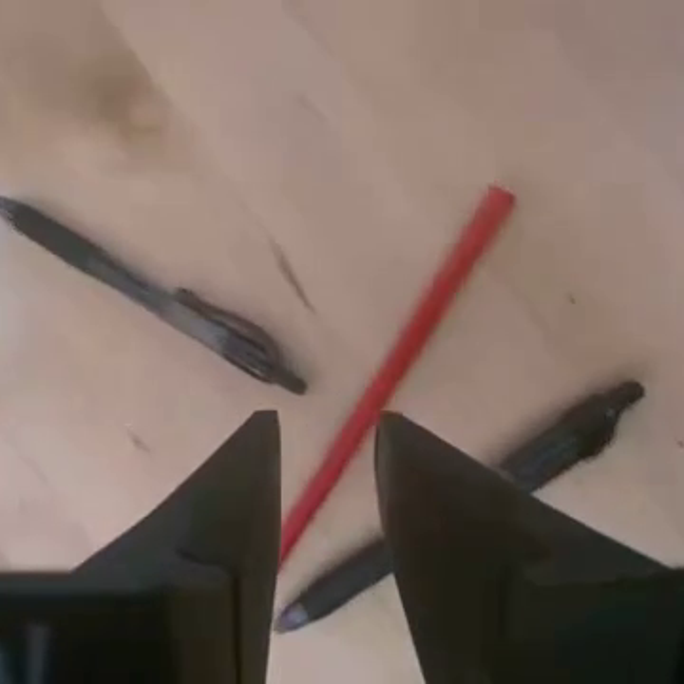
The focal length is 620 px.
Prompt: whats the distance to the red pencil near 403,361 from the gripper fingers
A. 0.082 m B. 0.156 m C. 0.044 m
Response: A

